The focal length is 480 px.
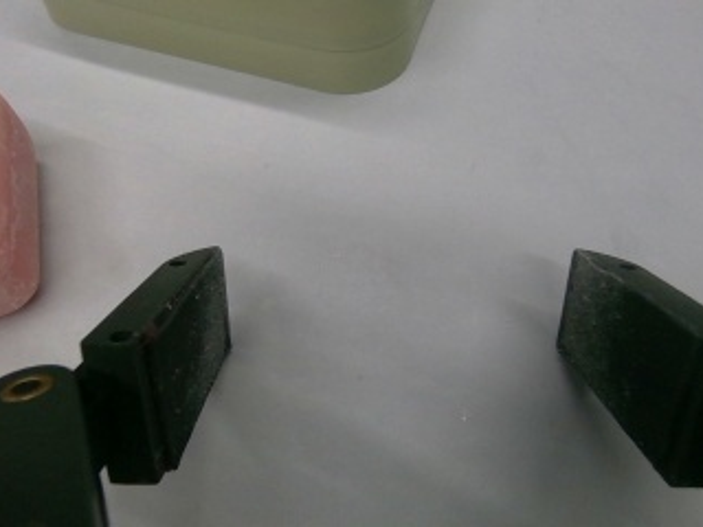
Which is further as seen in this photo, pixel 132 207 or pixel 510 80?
pixel 510 80

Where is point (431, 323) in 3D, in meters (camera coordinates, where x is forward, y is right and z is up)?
(0.106, 0.018, -0.013)

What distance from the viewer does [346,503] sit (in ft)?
0.292

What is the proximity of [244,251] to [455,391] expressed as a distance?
0.189ft

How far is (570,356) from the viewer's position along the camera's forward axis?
3.81 inches

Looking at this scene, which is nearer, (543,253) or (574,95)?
(543,253)

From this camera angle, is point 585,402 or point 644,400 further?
point 585,402

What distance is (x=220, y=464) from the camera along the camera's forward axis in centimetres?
9.2

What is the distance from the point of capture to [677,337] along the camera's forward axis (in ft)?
0.211

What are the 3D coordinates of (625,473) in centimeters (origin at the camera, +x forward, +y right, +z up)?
(9.2, 5.3, -4.1)

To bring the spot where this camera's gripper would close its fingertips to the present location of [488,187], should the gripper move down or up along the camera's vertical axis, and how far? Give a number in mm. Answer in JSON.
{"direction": "up", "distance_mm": 26}

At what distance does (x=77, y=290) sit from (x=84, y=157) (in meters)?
0.040

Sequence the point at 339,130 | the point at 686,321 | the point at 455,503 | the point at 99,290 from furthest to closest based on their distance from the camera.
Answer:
the point at 339,130
the point at 99,290
the point at 455,503
the point at 686,321

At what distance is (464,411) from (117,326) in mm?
67

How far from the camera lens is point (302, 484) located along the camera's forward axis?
91 millimetres

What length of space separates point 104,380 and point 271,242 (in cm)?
6.0

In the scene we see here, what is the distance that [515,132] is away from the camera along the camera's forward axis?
0.436 ft

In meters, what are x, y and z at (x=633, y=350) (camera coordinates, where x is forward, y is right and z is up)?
(0.072, 0.043, -0.013)

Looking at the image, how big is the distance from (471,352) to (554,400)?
0.019 m

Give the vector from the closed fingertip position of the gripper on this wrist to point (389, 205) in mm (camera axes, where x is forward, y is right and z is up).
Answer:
(8, 0, 21)

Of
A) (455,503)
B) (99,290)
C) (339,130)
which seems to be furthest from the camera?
(339,130)

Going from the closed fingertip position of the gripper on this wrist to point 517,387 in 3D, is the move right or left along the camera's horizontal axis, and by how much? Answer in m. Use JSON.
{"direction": "right", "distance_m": 0.025}

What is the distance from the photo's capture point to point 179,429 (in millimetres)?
70

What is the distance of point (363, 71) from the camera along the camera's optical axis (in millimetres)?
132

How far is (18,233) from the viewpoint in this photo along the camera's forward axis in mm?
98

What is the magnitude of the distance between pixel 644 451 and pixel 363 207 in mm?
77

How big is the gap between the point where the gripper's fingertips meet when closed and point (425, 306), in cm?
0.9
